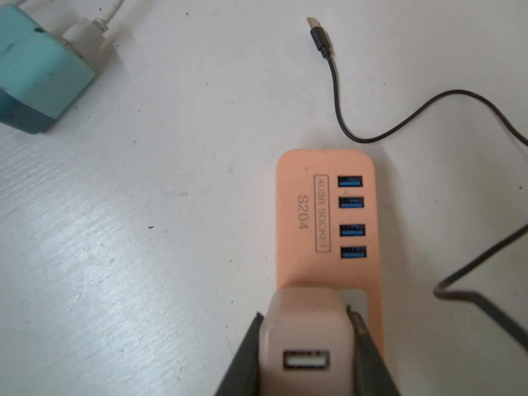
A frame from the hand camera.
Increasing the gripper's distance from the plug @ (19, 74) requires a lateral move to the right.
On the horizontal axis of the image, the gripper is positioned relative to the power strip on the left.
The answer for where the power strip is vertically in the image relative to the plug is down.
